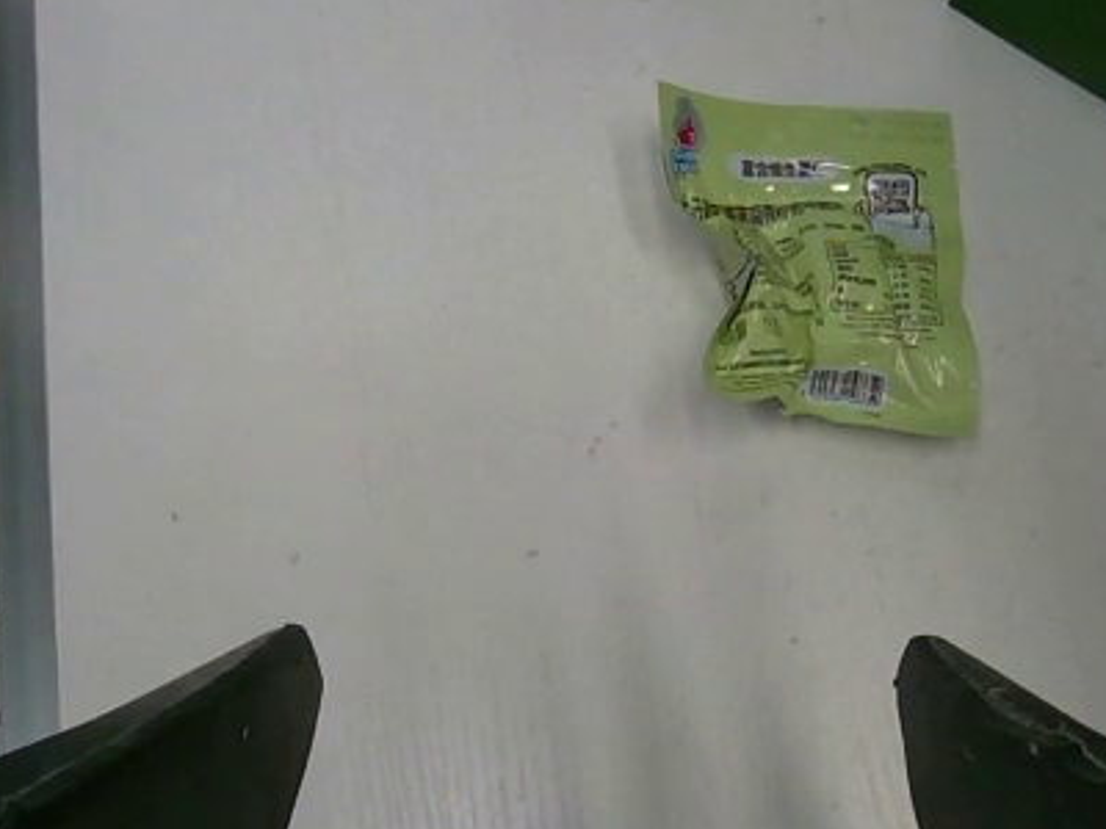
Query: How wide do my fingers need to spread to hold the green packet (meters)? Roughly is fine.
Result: 0.07
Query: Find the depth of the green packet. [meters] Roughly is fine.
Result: 0.30
